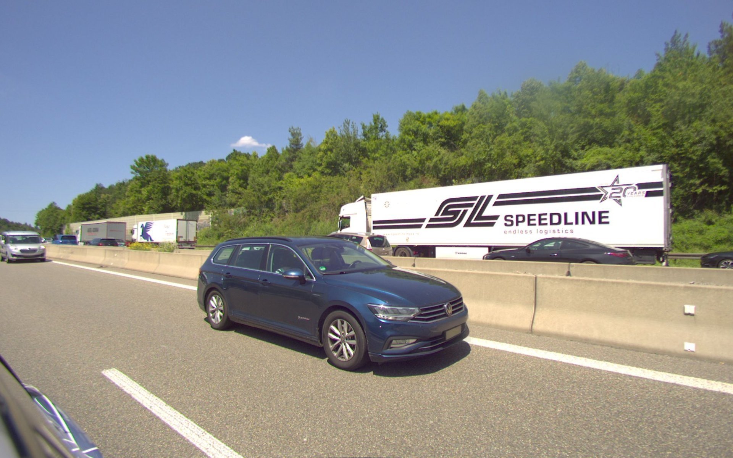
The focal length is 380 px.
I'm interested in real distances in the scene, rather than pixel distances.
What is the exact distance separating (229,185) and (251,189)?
939 cm

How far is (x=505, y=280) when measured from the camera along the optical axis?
5.90 m

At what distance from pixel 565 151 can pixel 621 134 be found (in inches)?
165

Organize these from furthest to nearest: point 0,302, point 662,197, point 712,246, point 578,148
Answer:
point 578,148 → point 662,197 → point 712,246 → point 0,302

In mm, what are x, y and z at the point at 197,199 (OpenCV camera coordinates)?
(-30310, -5068, 70855)

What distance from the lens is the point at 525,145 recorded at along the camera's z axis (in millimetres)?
36417

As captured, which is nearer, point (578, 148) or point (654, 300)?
point (654, 300)

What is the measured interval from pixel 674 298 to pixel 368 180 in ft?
149

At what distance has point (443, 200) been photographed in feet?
62.9

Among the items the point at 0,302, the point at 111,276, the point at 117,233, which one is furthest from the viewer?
the point at 117,233

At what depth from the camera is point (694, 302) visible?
446cm

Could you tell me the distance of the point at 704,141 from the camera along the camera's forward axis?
82.2 ft

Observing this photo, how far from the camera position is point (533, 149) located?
37.0 m

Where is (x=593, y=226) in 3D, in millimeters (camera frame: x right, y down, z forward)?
(9070, -66, 14872)

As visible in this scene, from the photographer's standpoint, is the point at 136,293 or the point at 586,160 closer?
the point at 136,293

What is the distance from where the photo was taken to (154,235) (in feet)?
173

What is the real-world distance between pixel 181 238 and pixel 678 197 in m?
47.1

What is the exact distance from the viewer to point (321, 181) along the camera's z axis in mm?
57781

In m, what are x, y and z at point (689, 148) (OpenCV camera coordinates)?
(21.05, -4.95, 24.39)

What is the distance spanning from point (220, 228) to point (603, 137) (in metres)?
53.3

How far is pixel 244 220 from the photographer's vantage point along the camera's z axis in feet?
211

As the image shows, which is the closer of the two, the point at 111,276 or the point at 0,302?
the point at 0,302

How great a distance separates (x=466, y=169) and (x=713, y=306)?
3837 centimetres
